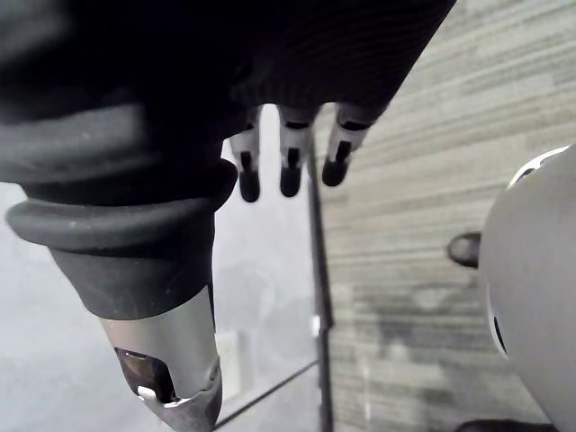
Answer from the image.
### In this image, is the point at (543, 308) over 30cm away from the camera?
no

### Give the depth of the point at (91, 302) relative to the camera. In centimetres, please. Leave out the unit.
6

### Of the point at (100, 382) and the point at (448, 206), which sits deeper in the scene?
point at (448, 206)

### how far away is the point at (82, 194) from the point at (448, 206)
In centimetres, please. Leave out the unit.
62

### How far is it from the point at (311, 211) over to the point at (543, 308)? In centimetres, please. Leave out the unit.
53

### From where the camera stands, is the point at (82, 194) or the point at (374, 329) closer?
point at (82, 194)

